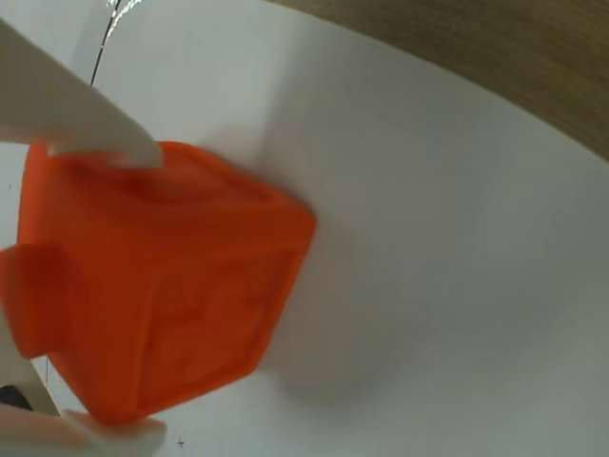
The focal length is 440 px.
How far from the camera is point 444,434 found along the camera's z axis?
0.112m

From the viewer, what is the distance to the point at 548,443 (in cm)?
9.2

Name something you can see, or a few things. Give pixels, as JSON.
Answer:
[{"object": "orange square", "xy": [157, 285]}]
